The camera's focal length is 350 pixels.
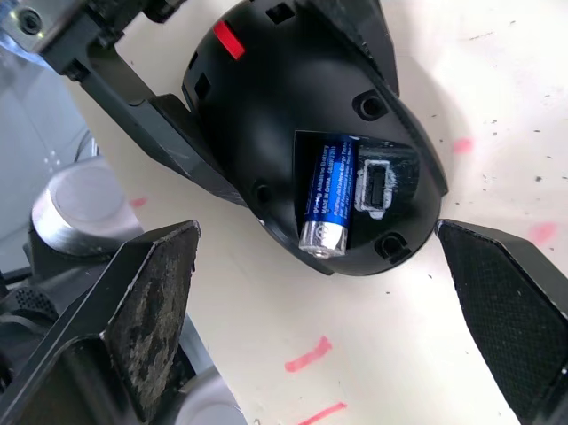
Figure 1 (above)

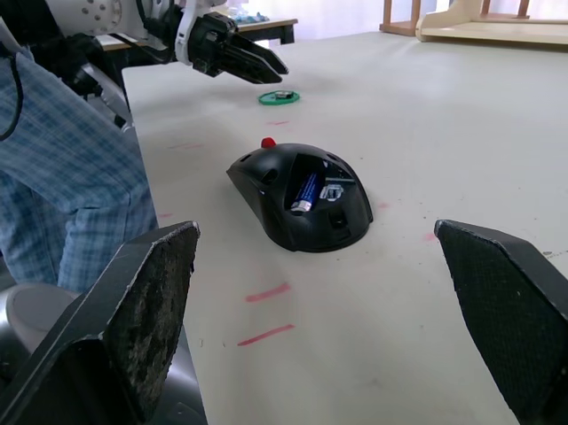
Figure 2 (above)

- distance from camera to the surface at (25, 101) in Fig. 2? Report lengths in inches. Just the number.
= 23.0
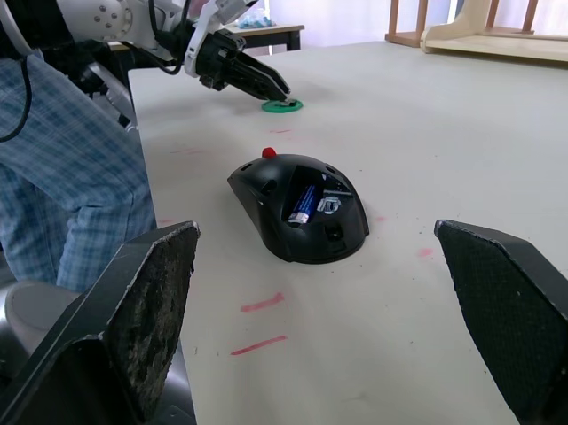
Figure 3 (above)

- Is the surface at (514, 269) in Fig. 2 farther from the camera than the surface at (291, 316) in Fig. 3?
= No
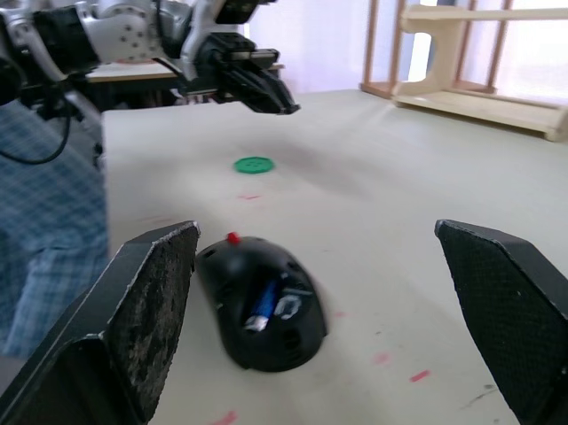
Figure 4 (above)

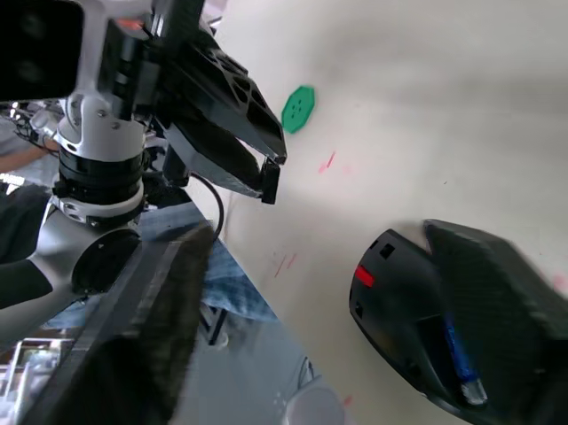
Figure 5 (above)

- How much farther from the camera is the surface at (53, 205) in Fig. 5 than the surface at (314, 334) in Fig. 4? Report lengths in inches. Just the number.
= 3.8
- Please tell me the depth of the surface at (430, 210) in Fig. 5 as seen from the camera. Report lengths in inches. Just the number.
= 8.0
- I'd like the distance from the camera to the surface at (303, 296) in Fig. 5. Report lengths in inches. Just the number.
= 10.7
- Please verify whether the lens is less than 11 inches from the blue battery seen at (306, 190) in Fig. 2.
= Yes
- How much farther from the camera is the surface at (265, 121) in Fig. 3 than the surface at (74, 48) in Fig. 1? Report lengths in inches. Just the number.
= 11.2
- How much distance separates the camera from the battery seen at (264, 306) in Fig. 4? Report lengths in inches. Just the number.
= 7.5
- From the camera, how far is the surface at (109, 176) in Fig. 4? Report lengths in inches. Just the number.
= 15.8
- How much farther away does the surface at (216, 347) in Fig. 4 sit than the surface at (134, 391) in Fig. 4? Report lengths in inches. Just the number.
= 5.2
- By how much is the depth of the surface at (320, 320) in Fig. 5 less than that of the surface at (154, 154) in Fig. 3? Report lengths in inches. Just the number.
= 3.0
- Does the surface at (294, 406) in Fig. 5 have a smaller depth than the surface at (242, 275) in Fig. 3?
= No
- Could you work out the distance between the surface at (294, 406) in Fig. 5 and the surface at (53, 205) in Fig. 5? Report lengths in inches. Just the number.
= 12.7
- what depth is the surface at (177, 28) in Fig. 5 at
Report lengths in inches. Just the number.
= 5.7
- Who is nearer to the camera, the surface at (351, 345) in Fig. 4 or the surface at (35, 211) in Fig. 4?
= surface at (351, 345) in Fig. 4
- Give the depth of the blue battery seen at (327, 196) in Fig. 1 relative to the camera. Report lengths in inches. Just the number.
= 4.6
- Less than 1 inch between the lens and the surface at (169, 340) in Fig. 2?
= No
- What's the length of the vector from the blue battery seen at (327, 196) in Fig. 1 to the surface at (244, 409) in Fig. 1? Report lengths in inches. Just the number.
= 4.0
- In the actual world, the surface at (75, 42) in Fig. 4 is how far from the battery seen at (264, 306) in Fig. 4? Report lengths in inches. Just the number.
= 12.7
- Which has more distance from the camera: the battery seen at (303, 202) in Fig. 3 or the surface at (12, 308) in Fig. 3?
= surface at (12, 308) in Fig. 3
